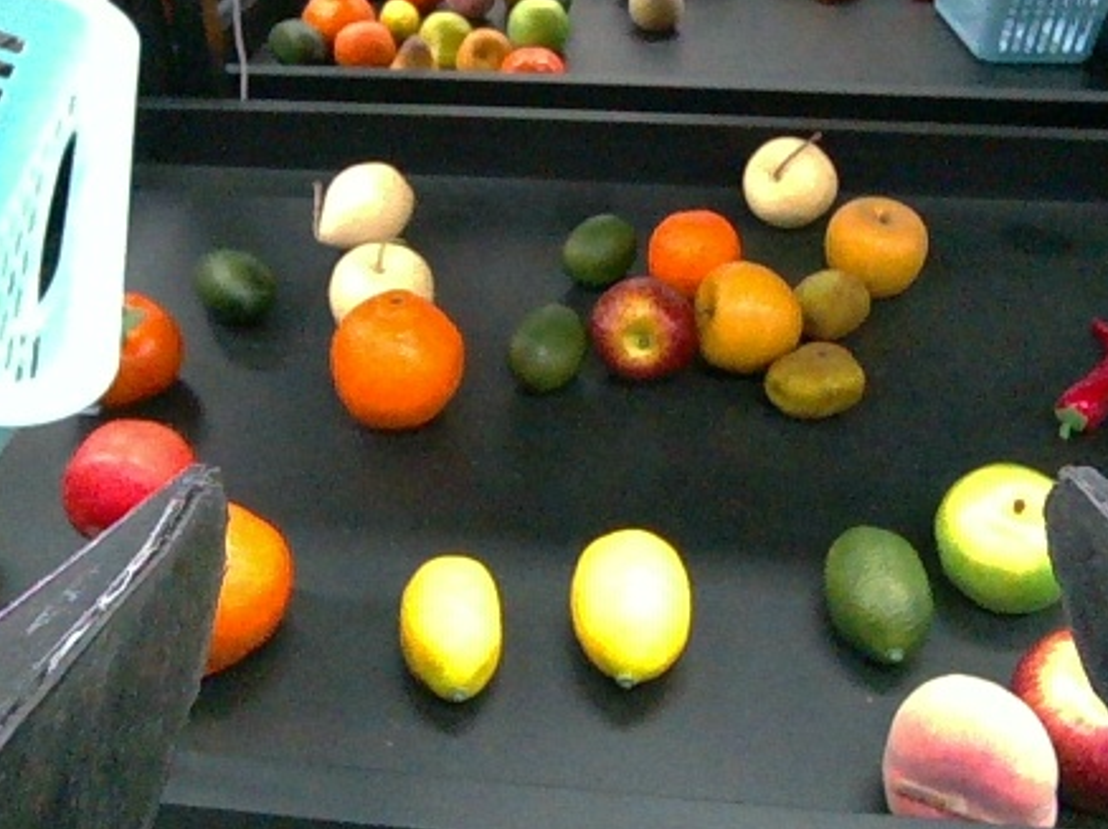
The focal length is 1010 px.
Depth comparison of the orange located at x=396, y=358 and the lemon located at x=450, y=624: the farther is the orange.
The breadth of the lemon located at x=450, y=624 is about 6 centimetres.
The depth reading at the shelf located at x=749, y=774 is 52 centimetres.
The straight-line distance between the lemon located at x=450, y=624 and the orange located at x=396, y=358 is 21 centimetres.
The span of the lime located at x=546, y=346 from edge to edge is 6 centimetres.
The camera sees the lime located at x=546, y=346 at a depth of 77 centimetres.
